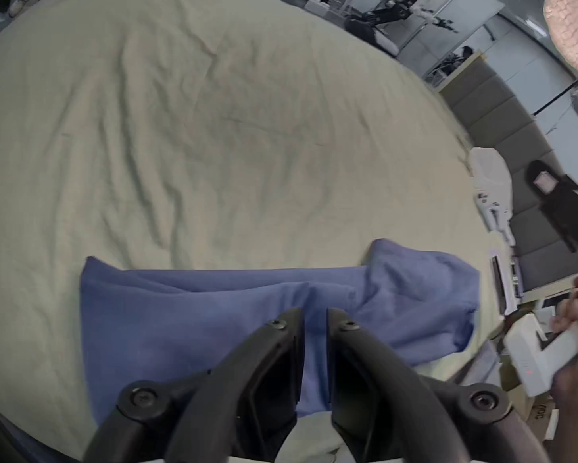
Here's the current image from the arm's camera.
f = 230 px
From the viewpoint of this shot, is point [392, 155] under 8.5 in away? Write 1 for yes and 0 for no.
0

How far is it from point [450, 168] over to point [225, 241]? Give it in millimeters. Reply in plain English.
Taking depth into account, point [450, 168] and point [225, 241] are 600 mm apart.

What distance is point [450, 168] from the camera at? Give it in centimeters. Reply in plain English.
From the lens, point [450, 168] is about 48.9 cm away.

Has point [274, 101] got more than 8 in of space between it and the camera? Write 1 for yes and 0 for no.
1

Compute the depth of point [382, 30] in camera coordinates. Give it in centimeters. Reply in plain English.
In this image, the depth of point [382, 30] is roughly 169.8 cm.

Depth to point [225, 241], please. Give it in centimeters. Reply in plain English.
Seen from the camera, point [225, 241] lies at a depth of 19.3 cm.

